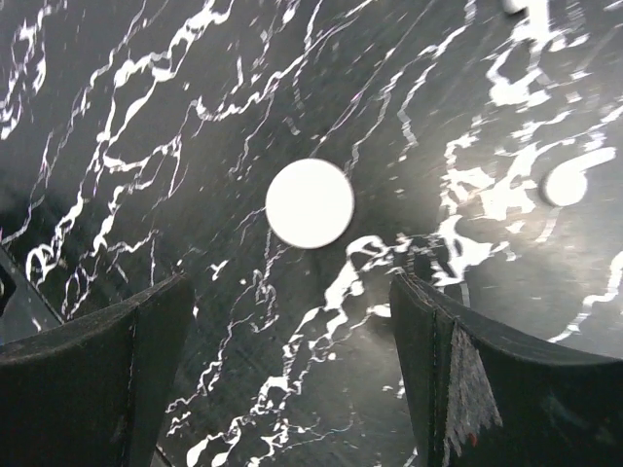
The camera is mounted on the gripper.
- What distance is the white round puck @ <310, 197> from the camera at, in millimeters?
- 211 millimeters
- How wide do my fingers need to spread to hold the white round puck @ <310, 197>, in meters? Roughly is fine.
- 0.05 meters
